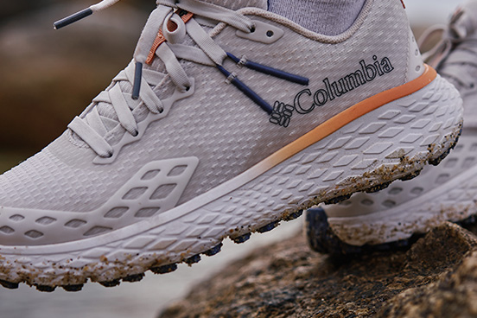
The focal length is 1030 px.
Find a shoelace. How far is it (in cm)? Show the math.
Pixel: (168, 52)
Opposite edges: (70, 128), (227, 9)
Size in pixels = √((227 - 70)² + (128 - 9)²) = 197 px
Real size ≈ 10.7 cm
Distance from the camera = focal length · real size / size in pixels = 1030 · 10.7 / 197 = 55.9 cm
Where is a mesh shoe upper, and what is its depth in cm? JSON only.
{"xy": [203, 111], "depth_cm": 55.7}
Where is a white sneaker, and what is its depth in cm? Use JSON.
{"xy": [211, 135], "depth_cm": 55.8}
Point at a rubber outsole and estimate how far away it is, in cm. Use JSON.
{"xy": [314, 227], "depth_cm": 63.7}
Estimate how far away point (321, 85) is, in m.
0.566
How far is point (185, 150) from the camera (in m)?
0.556
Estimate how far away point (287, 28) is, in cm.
55.6
